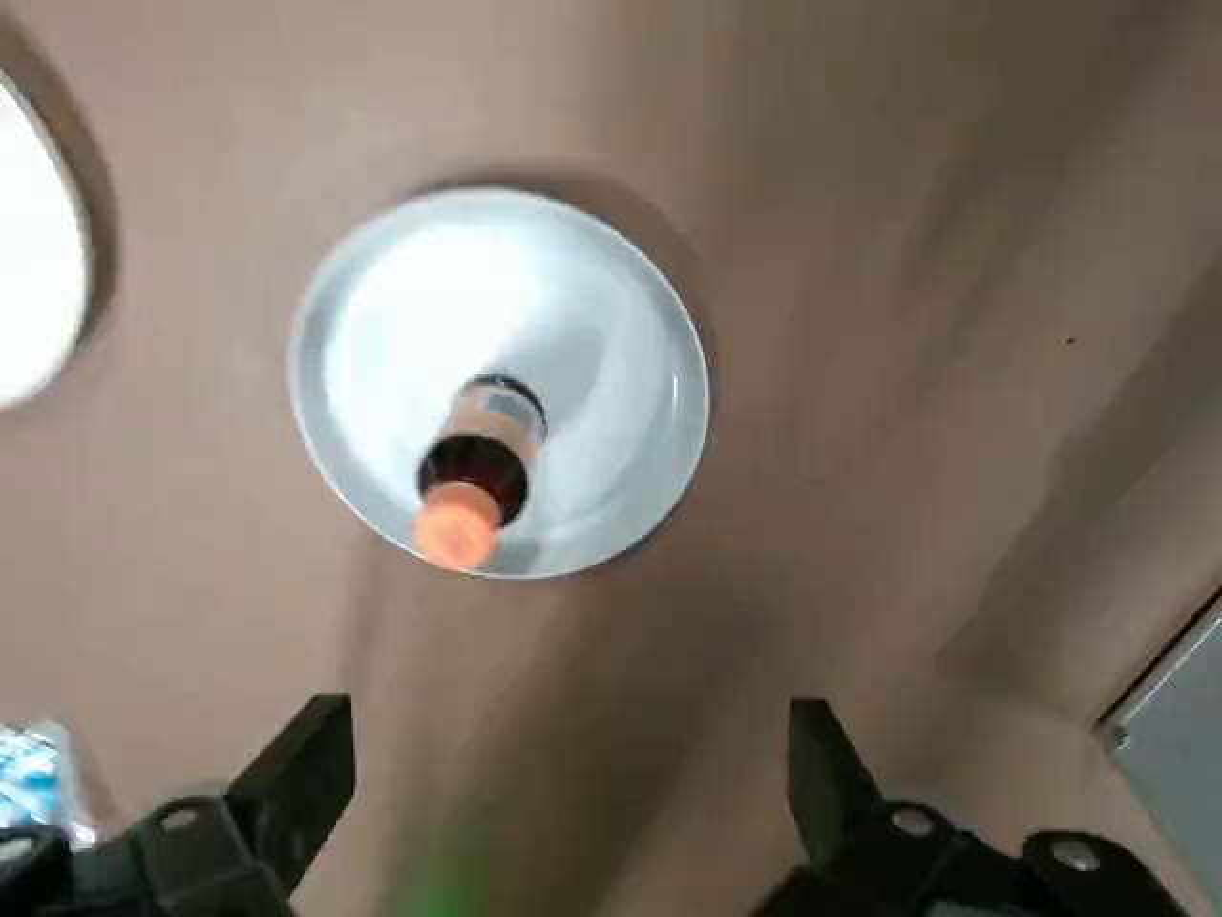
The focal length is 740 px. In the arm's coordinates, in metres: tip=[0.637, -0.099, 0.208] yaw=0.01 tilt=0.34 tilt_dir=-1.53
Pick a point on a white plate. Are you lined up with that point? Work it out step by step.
White plate: pixel (468, 281)
Spot straight below the gripper: (598, 377)
Offset right in the image ≈ -0.056 m
Offset up in the image ≈ 0.045 m
Image right, in the arm's axes = (cos(yaw), sin(yaw)) = (cos(0.01), sin(0.01)) = (1.000, 0.010)
Image up, in the arm's axes = (-sin(yaw), cos(yaw)) = (-0.010, 1.000)
Move = offset right × image right + offset up × image up = -0.056 × (1.000, 0.010) + 0.045 × (-0.010, 1.000) = (-0.056, 0.044) m
New position = tip + move = (0.637, -0.099) + (-0.056, 0.044) = (0.581, -0.055) m
Distance to move = √((-0.056)² + 0.044²) = 0.071 m
Lined up (within 0.02 m)? 0.071 ≥ 0.02, so no
